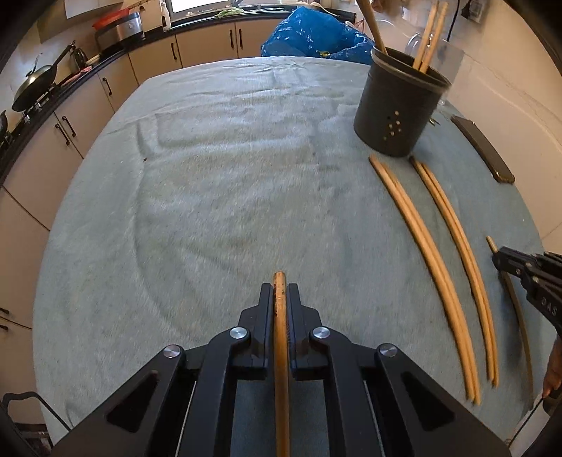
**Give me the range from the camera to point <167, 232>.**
0.146 m

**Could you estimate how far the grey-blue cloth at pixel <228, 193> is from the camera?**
0.163 m

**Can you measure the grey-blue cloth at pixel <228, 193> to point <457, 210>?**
0.221 m

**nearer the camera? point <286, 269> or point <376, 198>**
point <286, 269>

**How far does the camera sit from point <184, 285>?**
0.128 m

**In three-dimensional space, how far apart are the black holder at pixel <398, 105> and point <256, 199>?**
0.150 m

